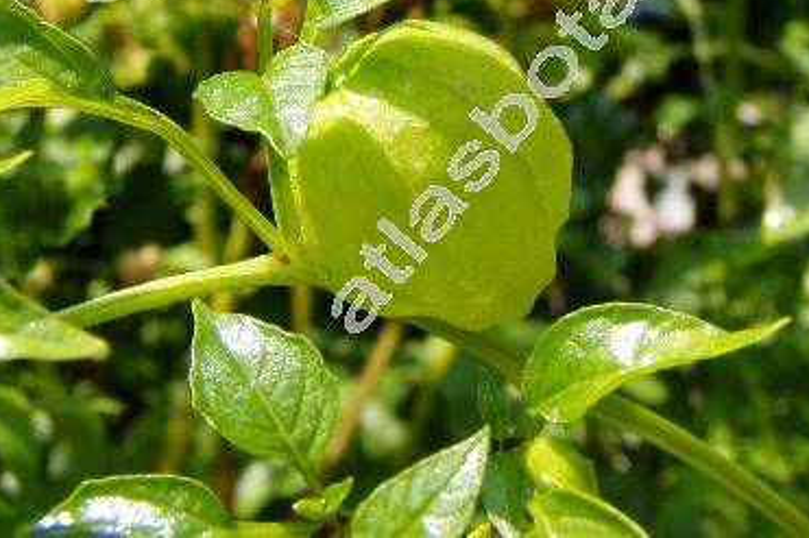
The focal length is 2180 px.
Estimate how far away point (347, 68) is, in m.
0.26
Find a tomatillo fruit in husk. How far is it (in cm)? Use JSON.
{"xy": [432, 179], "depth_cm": 25.3}
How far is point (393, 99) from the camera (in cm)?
25.4
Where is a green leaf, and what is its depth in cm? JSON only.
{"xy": [618, 353], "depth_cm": 24.6}
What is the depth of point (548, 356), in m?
0.25
